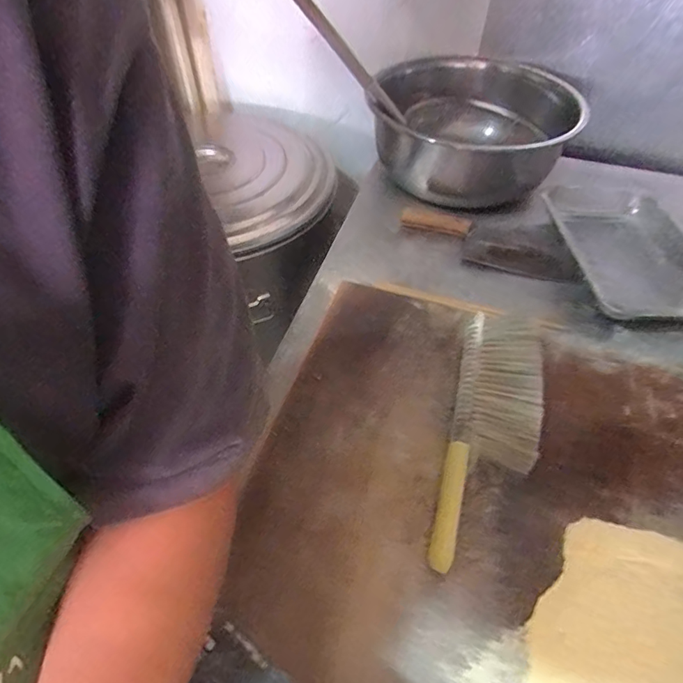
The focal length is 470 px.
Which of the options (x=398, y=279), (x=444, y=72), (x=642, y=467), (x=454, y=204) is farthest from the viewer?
(x=444, y=72)

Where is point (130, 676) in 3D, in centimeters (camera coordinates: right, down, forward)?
(-9.8, 15.5, 22.0)

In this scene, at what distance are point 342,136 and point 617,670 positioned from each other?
1.10 metres

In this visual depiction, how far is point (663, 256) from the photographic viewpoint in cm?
73.4

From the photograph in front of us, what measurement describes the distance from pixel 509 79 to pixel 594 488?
77.4 cm

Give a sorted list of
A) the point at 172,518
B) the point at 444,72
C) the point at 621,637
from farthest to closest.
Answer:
1. the point at 444,72
2. the point at 621,637
3. the point at 172,518

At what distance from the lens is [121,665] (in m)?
0.22

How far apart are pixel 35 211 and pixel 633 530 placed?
517 mm

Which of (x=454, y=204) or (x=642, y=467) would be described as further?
(x=454, y=204)

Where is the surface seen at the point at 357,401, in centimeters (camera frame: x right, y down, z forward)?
(1.8, 6.7, 53.0)

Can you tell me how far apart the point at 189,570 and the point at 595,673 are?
0.33 m

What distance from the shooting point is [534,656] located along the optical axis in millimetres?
377

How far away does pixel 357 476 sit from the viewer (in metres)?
0.48

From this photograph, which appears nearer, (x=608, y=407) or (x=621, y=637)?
(x=621, y=637)

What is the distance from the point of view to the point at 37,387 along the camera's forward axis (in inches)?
6.62

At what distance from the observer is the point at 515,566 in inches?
16.57

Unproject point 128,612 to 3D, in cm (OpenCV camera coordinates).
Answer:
(-10.3, 13.2, 23.0)

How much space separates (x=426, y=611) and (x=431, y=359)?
0.27 m

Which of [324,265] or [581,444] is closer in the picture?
[581,444]

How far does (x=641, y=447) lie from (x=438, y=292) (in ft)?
1.07

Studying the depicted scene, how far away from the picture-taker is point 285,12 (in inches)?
40.28

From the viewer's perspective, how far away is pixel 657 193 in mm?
872

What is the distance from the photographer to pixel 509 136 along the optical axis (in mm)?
939
